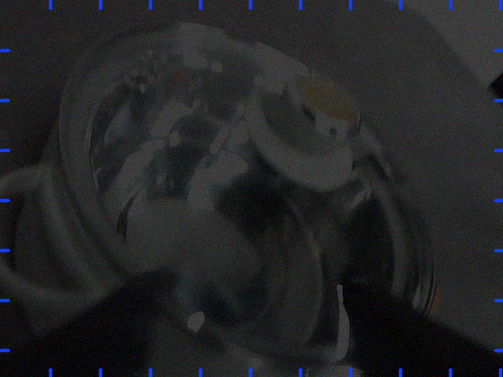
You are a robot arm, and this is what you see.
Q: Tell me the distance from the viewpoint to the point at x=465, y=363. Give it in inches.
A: Seen from the camera, the point at x=465, y=363 lies at a depth of 3.1 inches.
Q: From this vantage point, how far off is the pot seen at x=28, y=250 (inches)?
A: Seen from the camera, the pot seen at x=28, y=250 lies at a depth of 9.9 inches.
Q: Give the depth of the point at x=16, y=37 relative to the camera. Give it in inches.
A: The picture puts the point at x=16, y=37 at a depth of 17.5 inches.
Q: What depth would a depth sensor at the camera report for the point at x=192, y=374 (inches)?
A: In camera coordinates, the point at x=192, y=374 has a depth of 8.2 inches.
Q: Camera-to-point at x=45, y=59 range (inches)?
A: From the viewpoint of this photo, the point at x=45, y=59 is 17.4 inches away.
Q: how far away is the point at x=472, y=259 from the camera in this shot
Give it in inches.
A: The point at x=472, y=259 has a depth from the camera of 23.0 inches.
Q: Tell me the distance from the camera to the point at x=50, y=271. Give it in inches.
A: As far as I can tell, the point at x=50, y=271 is 8.9 inches from the camera.
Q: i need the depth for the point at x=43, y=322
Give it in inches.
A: Seen from the camera, the point at x=43, y=322 lies at a depth of 9.9 inches.
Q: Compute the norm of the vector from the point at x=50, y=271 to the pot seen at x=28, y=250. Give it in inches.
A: A string stretched from the point at x=50, y=271 to the pot seen at x=28, y=250 would measure 1.4 inches.
